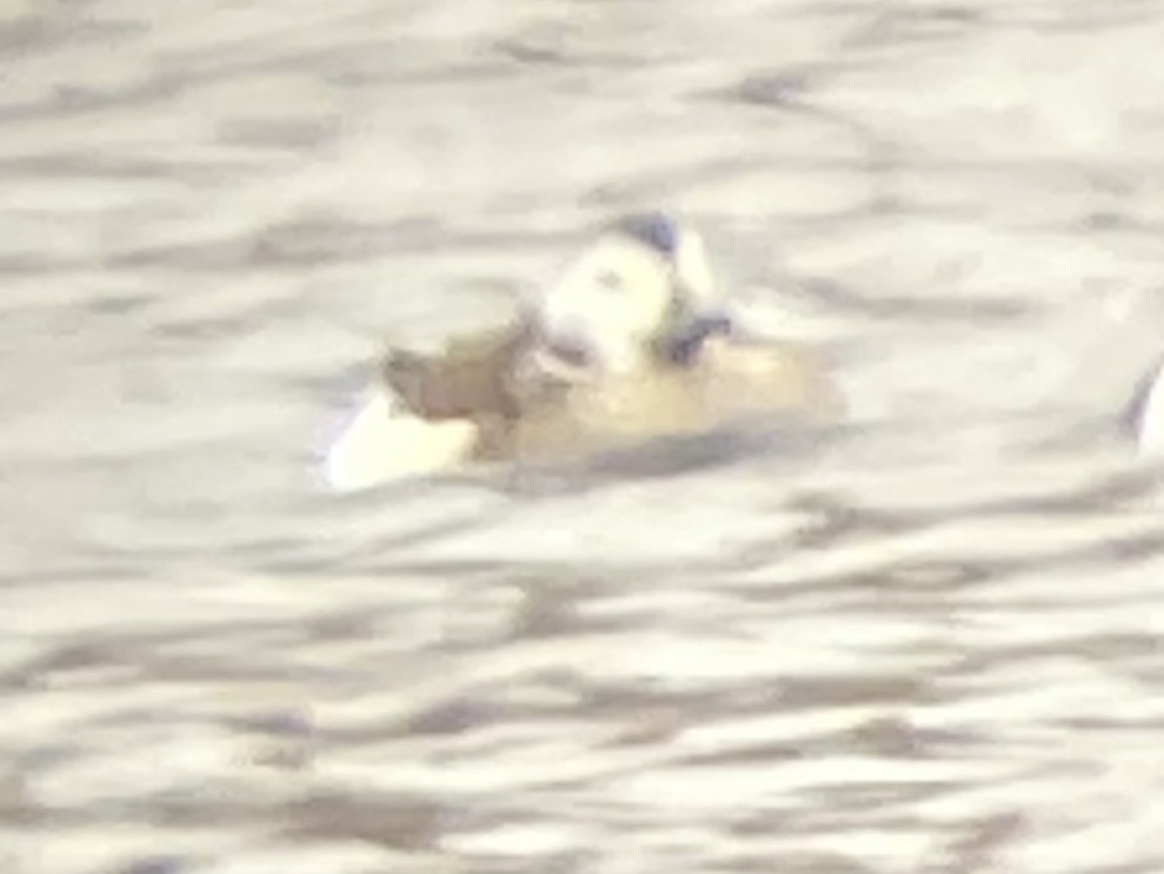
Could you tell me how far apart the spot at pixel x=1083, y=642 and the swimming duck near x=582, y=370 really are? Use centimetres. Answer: approx. 41.2 cm
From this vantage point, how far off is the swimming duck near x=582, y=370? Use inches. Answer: approx. 113.2 in
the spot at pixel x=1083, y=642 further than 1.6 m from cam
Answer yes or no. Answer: yes
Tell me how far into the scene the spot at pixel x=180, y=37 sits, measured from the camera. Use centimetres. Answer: approx. 280.3 cm
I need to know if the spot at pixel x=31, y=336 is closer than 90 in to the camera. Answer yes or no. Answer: no
